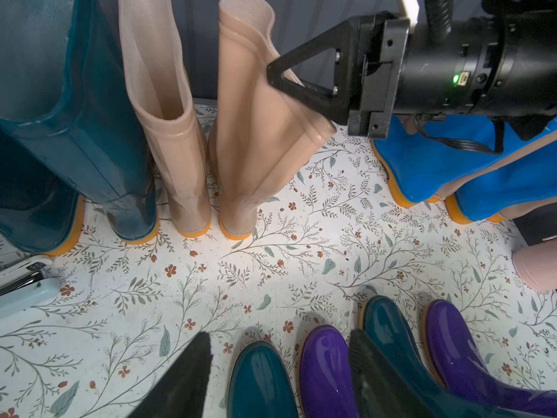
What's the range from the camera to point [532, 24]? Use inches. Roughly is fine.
About 5 in.

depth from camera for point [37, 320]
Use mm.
About 290 mm.

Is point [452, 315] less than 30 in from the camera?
Yes.

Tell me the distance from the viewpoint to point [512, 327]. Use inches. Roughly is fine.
About 18 in.

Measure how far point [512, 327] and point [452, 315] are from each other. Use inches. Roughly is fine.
About 8 in.

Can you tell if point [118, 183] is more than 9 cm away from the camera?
Yes.

